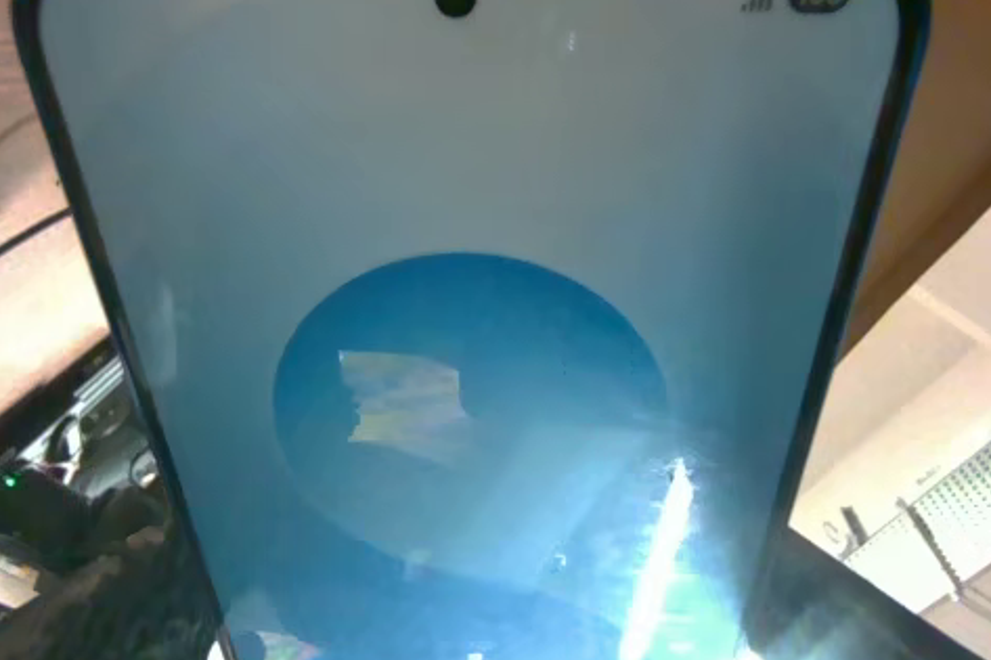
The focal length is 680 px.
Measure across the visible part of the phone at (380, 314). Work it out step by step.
Real span ≈ 7.5 cm
Edges: (109, 314), (845, 314)
Span in pixels = 845 - 109 = 736 px
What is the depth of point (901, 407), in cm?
237.8
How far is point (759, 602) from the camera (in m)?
0.087
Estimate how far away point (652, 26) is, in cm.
5.5
